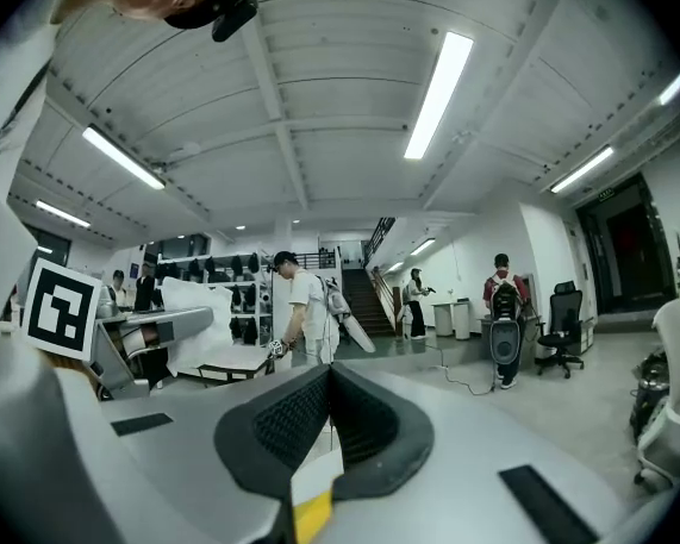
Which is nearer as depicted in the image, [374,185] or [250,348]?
[250,348]

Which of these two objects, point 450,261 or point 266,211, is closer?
point 266,211

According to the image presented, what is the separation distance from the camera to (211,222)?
2765 mm

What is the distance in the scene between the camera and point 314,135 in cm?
164.8

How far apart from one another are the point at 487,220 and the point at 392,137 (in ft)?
7.684

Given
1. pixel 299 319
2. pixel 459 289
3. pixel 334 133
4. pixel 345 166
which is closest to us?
pixel 299 319

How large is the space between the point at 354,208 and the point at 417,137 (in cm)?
162.7

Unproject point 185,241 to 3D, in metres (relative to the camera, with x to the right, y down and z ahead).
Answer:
(-5.378, -1.111, 5.046)

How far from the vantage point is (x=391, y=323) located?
4.474 meters

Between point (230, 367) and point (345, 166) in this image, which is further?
point (345, 166)

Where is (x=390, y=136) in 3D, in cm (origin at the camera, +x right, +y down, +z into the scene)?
(55.7, -148.8, 168.4)

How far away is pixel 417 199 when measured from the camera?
2905 mm

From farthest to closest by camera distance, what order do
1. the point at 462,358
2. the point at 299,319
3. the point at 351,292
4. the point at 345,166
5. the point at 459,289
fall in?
1. the point at 351,292
2. the point at 459,289
3. the point at 462,358
4. the point at 345,166
5. the point at 299,319

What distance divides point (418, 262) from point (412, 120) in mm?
4438

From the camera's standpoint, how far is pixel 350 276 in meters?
5.008

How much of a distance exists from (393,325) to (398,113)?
13.928 ft

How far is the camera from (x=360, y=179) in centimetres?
240.9

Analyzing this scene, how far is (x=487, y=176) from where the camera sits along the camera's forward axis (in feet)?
7.057

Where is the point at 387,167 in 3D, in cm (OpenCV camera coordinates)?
(64.1, -139.5, 218.2)

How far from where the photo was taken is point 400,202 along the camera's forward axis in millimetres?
2894

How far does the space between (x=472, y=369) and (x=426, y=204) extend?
2623 millimetres

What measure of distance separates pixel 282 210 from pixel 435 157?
2.378m

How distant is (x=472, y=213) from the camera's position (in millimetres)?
2911
